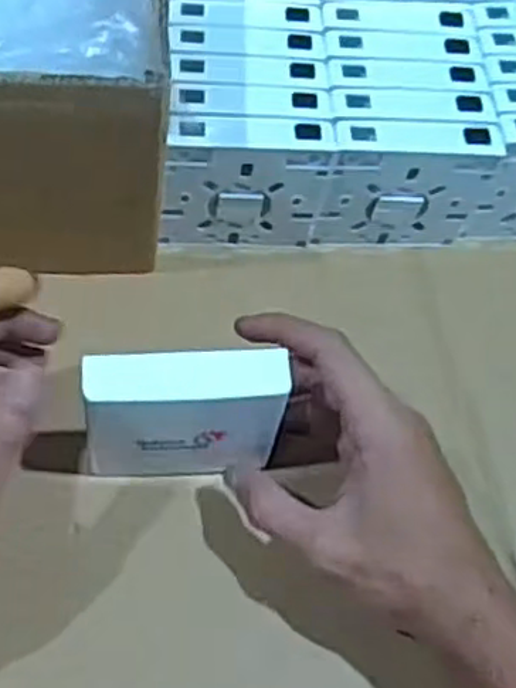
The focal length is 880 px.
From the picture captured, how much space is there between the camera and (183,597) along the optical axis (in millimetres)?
407

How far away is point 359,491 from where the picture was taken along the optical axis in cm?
36.8

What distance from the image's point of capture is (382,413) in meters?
0.372

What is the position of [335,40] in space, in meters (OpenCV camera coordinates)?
(0.041, -0.164, 0.472)

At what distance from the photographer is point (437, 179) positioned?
46.5 centimetres

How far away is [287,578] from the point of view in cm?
41.7

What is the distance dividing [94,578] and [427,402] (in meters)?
0.192

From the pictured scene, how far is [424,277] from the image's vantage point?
0.515 metres

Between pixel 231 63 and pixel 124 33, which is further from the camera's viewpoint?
pixel 231 63

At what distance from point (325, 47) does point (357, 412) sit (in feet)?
0.686

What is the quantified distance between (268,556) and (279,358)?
10.2 centimetres

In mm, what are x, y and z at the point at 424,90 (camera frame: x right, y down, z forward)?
(86, -133, 463)

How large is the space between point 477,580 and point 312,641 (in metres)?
0.088

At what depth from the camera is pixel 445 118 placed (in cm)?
45.6

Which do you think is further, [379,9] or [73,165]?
[379,9]

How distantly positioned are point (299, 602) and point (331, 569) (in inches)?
2.24

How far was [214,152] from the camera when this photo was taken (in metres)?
0.434

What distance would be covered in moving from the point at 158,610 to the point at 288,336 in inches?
5.34

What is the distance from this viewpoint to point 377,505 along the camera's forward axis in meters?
0.363

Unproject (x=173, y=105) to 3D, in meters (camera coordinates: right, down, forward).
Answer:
(-0.042, -0.120, 0.434)
